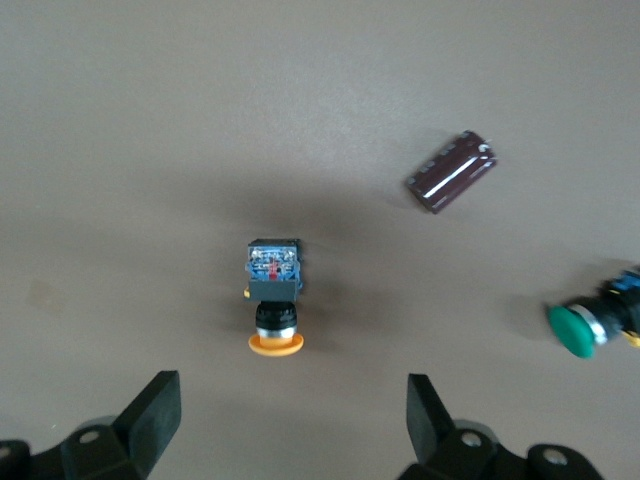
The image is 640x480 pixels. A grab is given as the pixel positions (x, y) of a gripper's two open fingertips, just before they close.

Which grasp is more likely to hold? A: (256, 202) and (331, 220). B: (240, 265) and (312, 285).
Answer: B

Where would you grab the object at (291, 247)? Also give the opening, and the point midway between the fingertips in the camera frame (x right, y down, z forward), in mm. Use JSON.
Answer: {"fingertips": [[238, 264], [315, 265]], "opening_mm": 56, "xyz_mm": [-33, 17, 282]}

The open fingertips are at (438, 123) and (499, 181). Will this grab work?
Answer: Yes

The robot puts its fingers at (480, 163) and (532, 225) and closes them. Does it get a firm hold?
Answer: No

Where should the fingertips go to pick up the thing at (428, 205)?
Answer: [[422, 143], [470, 200]]

